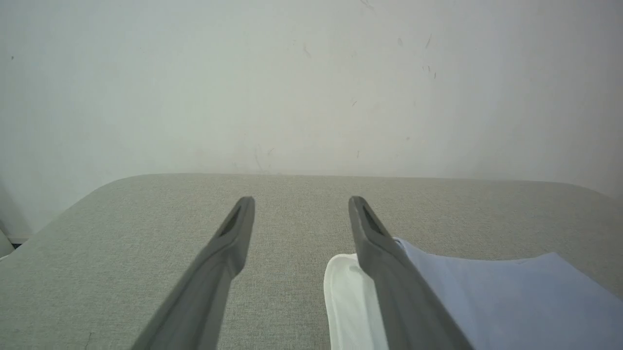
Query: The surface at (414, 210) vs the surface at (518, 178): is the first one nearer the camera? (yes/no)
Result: Yes.
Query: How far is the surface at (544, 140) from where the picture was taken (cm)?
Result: 64.0 centimetres.
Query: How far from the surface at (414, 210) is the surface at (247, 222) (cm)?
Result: 31.5 centimetres.
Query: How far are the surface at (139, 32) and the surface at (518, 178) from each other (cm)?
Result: 103.8 centimetres.
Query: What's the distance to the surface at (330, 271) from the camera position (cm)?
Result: 23.6 centimetres.
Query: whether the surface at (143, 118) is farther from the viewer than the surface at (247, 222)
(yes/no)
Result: Yes.
